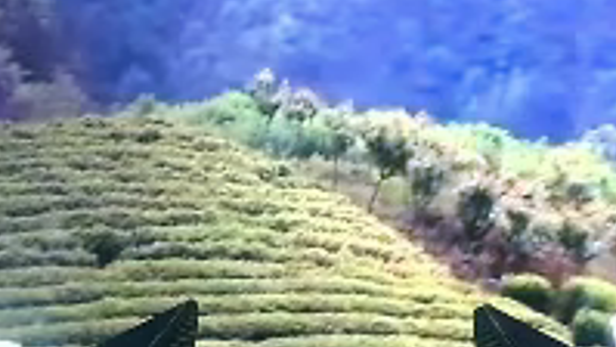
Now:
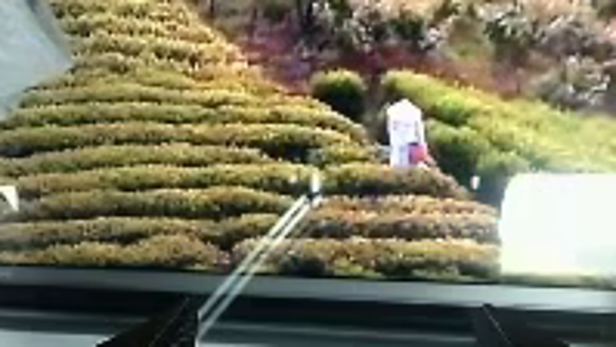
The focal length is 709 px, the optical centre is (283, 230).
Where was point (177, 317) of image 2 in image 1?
on the gripper
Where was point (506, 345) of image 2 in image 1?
on the gripper
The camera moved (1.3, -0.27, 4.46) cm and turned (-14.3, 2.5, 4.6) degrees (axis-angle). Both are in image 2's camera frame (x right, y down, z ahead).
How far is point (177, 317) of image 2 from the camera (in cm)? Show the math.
Same point in image 1: it moves with the camera, so can't triangulate
Depth by eye ≈ 16.8 cm
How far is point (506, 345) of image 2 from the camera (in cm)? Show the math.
Same point in image 1: it moves with the camera, so can't triangulate
Depth by eye ≈ 15.7 cm
